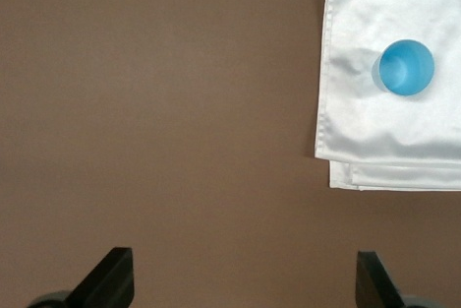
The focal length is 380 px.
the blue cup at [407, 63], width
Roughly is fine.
8 centimetres
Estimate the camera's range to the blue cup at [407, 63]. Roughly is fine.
54 centimetres
